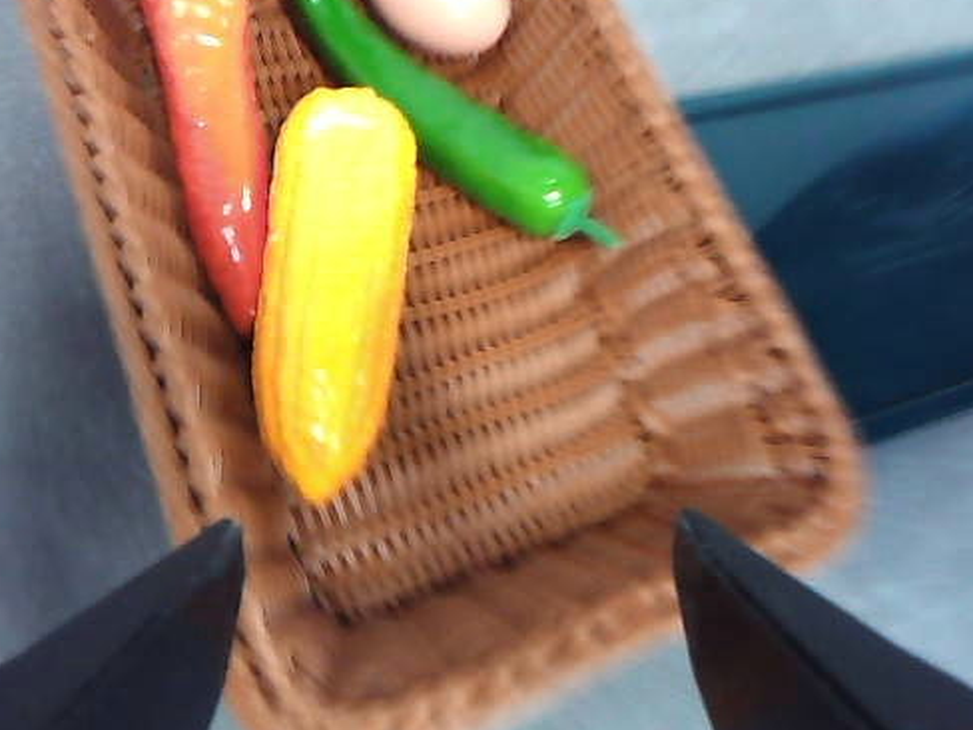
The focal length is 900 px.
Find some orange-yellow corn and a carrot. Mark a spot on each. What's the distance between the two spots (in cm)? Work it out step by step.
Orange-yellow corn: at (329, 292), depth ≈ 27.2 cm
Carrot: at (206, 104), depth ≈ 29.0 cm
Offset in the image plane ≈ 7.4 cm
Depth offset = 29.0 − 27.2 = 1.8 cm
Total distance = √(offset in the image plane² + depth offset²) = √(7.4² + 1.8²) = 7.6 cm
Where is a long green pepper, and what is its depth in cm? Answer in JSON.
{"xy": [425, 112], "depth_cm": 33.4}
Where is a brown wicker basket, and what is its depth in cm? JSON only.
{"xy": [549, 421], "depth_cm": 32.3}
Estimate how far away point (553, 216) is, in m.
0.320
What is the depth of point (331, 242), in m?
0.278
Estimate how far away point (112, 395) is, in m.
0.304
